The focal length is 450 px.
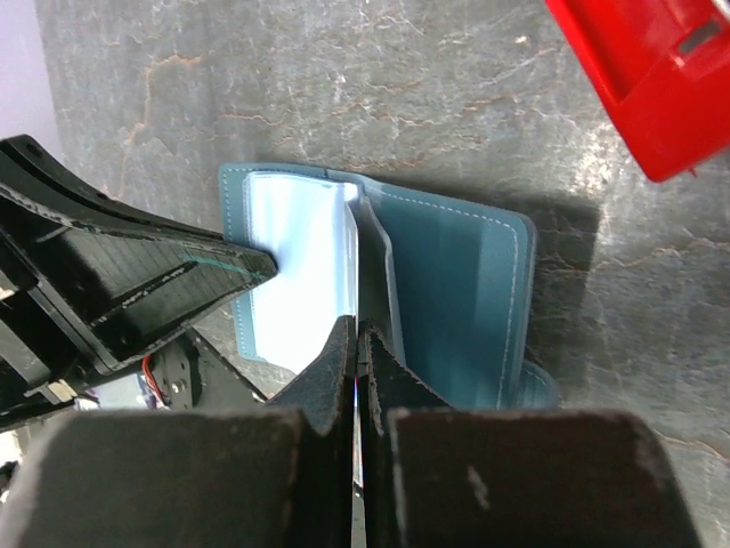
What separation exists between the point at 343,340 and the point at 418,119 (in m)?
0.077

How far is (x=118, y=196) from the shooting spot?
0.388m

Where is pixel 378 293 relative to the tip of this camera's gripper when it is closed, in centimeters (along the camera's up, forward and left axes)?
(1.1, 0.6, -0.7)

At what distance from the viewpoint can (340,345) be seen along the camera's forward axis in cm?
11.7

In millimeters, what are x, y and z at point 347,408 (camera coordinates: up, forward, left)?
(-24, 81, 3)

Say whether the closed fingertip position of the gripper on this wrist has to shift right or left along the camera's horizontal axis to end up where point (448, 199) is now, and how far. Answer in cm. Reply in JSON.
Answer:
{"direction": "right", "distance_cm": 2.9}

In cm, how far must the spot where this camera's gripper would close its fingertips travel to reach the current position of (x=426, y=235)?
3.9

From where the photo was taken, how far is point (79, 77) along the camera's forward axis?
1.283 ft

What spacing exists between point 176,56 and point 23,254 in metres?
0.149

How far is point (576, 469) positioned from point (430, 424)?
1.1 centimetres

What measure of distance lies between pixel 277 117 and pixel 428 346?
0.398 feet

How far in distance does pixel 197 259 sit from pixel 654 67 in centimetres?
17.9

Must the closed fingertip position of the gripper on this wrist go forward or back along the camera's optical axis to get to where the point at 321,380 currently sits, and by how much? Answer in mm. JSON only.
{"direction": "back", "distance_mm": 56}

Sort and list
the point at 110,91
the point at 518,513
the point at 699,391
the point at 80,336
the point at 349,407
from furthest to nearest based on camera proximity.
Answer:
the point at 110,91 → the point at 80,336 → the point at 699,391 → the point at 349,407 → the point at 518,513

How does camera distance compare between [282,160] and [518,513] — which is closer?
[518,513]

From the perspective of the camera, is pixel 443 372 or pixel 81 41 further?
pixel 81 41

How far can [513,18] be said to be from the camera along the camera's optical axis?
11.8 centimetres

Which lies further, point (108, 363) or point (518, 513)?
point (108, 363)

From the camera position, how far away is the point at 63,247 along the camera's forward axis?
0.181 meters

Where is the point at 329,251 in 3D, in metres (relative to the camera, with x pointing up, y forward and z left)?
(0.010, 0.182, 0.014)

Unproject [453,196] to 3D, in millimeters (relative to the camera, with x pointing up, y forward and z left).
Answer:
(25, 144, -29)

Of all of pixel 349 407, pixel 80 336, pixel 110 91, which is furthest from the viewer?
pixel 110 91

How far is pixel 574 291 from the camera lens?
0.403ft

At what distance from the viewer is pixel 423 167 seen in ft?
0.491

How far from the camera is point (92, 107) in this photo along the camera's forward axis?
384 mm

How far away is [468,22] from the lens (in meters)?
0.127

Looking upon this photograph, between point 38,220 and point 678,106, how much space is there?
20.4cm
